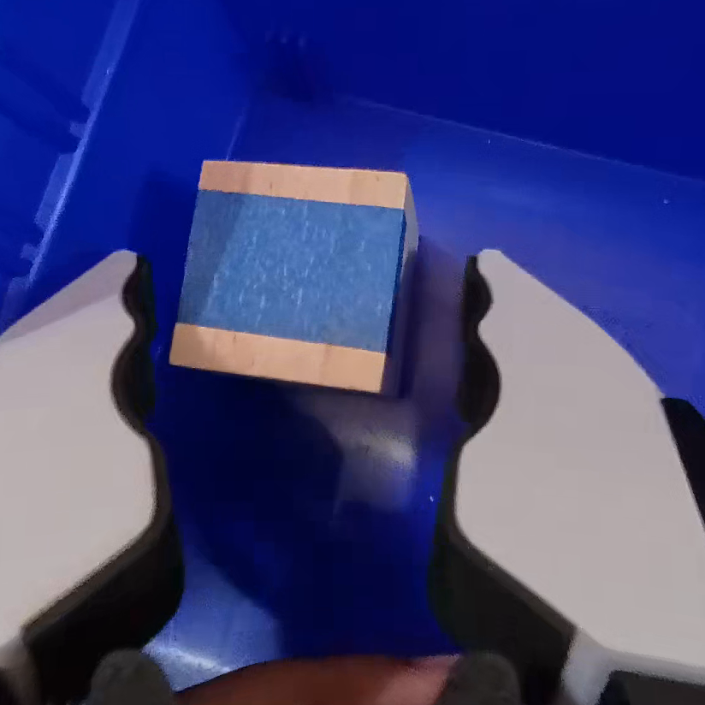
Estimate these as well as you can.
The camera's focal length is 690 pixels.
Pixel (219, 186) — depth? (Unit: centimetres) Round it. 12 cm
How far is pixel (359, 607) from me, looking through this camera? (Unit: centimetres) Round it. 15 cm
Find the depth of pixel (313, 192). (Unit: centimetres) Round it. 12 cm
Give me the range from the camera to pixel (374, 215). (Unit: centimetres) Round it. 12 cm
